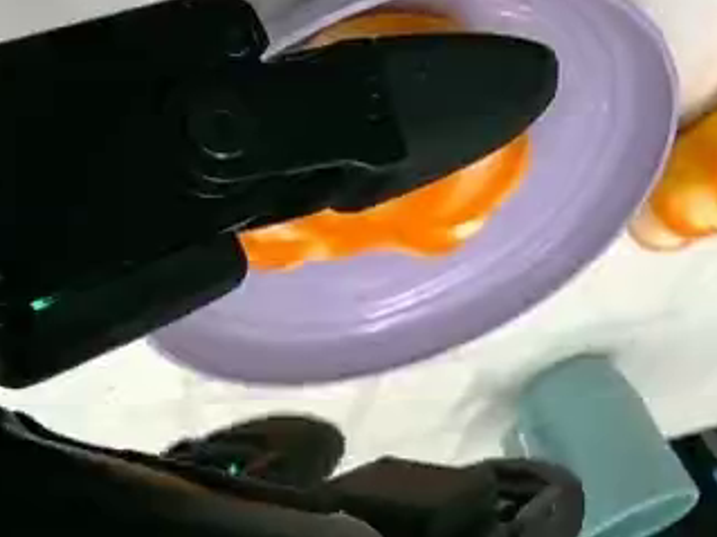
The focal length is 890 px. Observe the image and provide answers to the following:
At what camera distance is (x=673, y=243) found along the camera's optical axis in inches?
14.63

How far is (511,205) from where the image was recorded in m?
0.343

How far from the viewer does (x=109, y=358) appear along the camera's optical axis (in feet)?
1.108

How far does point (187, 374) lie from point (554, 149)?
0.564 feet

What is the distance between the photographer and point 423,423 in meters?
0.491

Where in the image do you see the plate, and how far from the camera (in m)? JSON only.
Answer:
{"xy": [592, 176], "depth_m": 0.331}

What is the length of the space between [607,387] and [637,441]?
36 mm

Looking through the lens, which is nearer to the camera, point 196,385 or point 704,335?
point 196,385

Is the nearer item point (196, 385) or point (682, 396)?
point (196, 385)

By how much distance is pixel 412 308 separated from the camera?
367 mm

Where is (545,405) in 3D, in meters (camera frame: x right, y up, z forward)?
(0.105, -0.077, 0.486)

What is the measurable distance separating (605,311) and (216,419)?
207 mm

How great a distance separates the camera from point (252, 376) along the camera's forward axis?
13.16 inches

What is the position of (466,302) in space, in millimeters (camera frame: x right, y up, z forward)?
(45, -15, 368)

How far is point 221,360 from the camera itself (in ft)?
1.064

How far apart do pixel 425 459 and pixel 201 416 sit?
0.606 ft

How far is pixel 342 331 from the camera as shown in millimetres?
360
